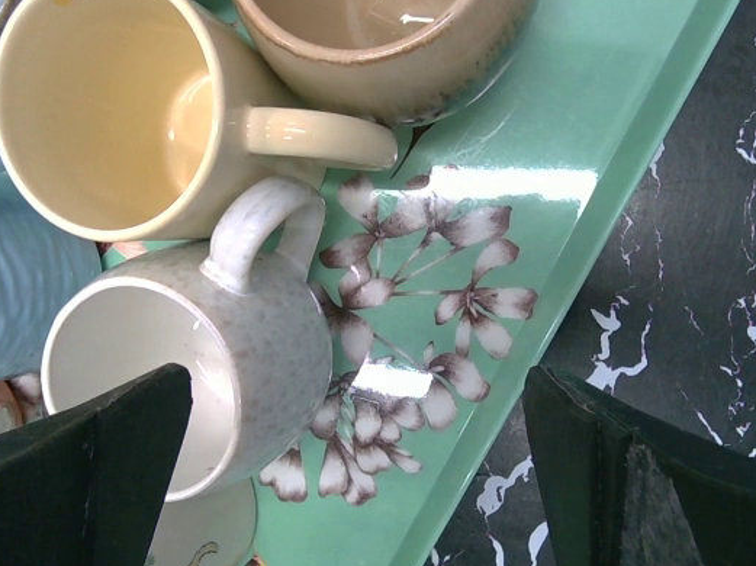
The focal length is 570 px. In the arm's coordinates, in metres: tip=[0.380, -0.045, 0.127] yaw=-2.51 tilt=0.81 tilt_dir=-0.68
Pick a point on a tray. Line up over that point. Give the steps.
Tray: pixel (512, 189)
Spot straight below the gripper: (423, 323)
Offset right in the picture ≈ 0.037 m
Offset up in the picture ≈ 0.057 m
Picture right, in the arm's axes = (cos(yaw), sin(yaw)) = (cos(-2.51), sin(-2.51)) = (-0.807, -0.590)
Picture up, in the arm's axes = (-sin(yaw), cos(yaw)) = (0.590, -0.807)
Move = offset right × picture right + offset up × picture up = 0.037 × (-0.807, -0.590) + 0.057 × (0.590, -0.807) = (0.004, -0.068) m
Target = tip + move = (0.380, -0.045) + (0.004, -0.068) = (0.384, -0.113) m
Distance to move = √(0.004² + (-0.068)²) = 0.068 m
Lined up already (within 0.02 m)? 0.068 ≥ 0.02, so no
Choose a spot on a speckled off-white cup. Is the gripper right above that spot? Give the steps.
Speckled off-white cup: pixel (227, 311)
Spot straight below the gripper: (423, 323)
Offset right in the picture ≈ -0.051 m
Offset up in the picture ≈ 0.012 m
Picture right, in the arm's axes = (cos(yaw), sin(yaw)) = (cos(-2.51), sin(-2.51)) = (-0.807, -0.590)
Picture up, in the arm's axes = (-sin(yaw), cos(yaw)) = (0.590, -0.807)
Move = offset right × picture right + offset up × picture up = -0.051 × (-0.807, -0.590) + 0.012 × (0.590, -0.807) = (0.048, 0.020) m
Target = tip + move = (0.380, -0.045) + (0.048, 0.020) = (0.428, -0.025) m
Distance to move = √(0.048² + 0.020²) = 0.052 m
Lined up (within 0.02 m)? 0.052 ≥ 0.02, so no
